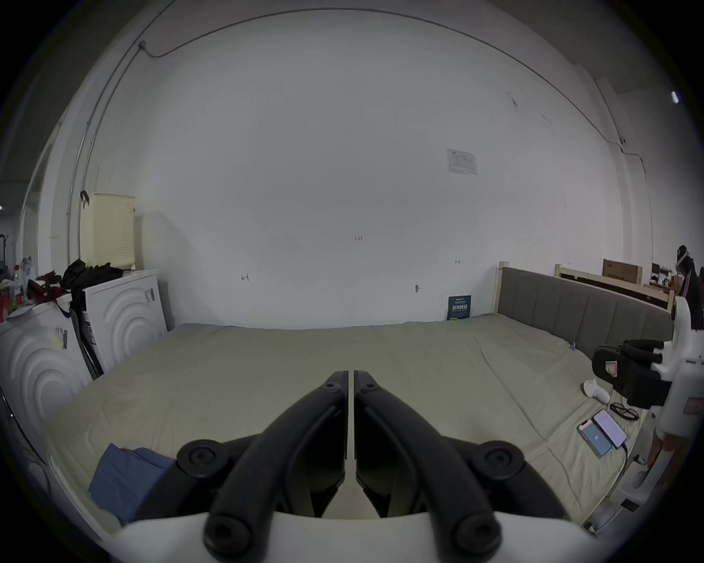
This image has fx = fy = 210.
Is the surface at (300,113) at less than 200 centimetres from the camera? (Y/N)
Y
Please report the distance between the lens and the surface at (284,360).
About 73.3 centimetres from the camera.
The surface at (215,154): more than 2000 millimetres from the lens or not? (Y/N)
N
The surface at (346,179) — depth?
It's roughly 103.9 centimetres from the lens.
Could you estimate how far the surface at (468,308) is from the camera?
Around 122.7 centimetres.
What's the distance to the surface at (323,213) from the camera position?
About 106.2 centimetres.
